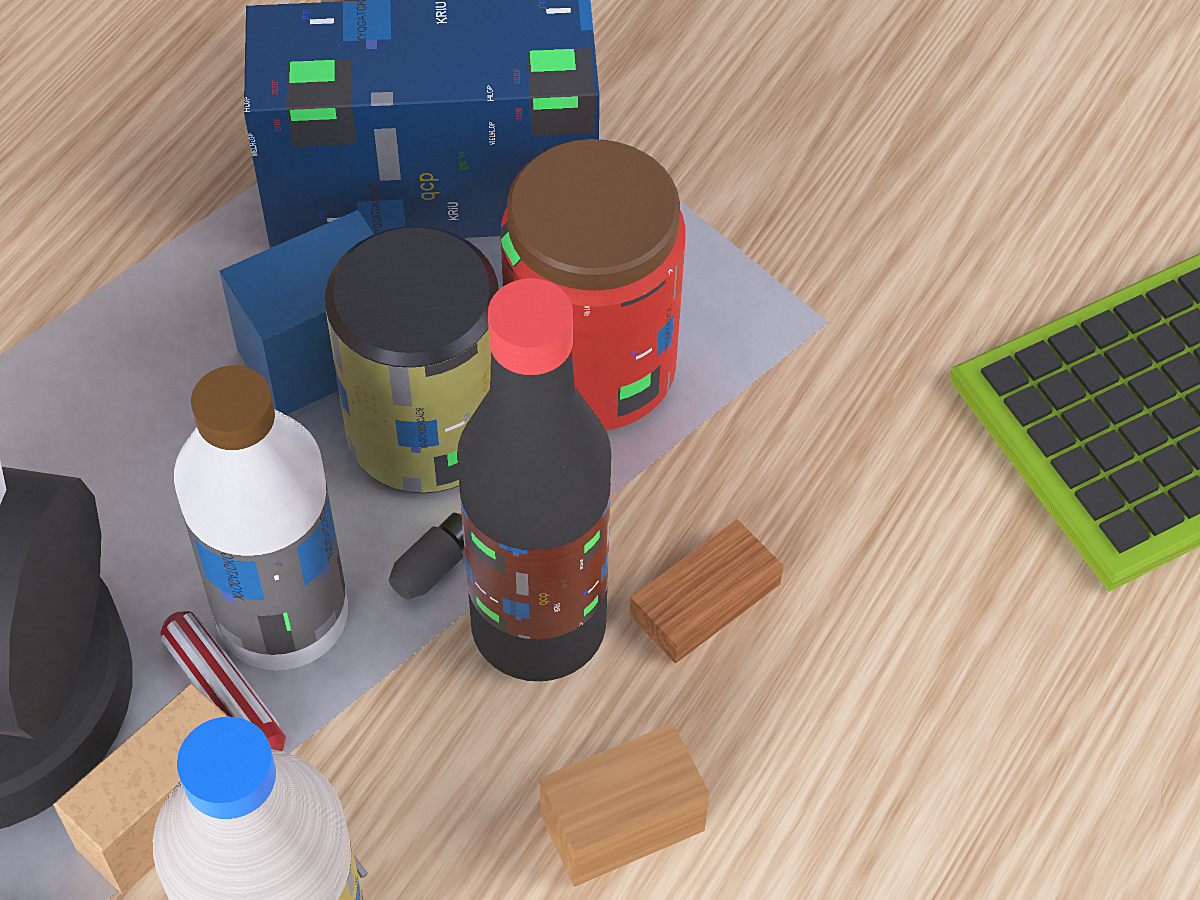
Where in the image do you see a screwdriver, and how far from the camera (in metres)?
[220, 678], 0.917 metres

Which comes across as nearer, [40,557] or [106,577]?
[40,557]

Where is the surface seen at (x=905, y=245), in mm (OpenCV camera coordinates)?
(151, -101, 1068)

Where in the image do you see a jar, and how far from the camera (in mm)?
(605, 265), 904 mm

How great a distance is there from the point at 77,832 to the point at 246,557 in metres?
0.128

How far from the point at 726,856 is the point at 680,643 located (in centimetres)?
9.4

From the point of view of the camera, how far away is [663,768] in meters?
0.874

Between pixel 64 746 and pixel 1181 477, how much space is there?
505mm

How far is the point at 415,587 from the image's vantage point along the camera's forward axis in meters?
0.946

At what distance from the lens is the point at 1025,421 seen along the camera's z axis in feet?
3.258

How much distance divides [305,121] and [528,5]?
12.0 centimetres

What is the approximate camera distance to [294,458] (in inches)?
33.01

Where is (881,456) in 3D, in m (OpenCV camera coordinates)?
(0.131, 0.003, 1.002)

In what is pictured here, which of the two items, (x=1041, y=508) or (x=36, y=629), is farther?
(x=1041, y=508)

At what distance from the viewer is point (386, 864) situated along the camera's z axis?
2.927ft

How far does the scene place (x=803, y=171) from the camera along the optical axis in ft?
3.586

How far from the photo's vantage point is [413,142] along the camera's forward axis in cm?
100.3

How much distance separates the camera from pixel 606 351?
0.946 meters

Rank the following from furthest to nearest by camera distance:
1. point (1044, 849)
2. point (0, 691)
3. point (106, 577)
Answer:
point (106, 577)
point (1044, 849)
point (0, 691)
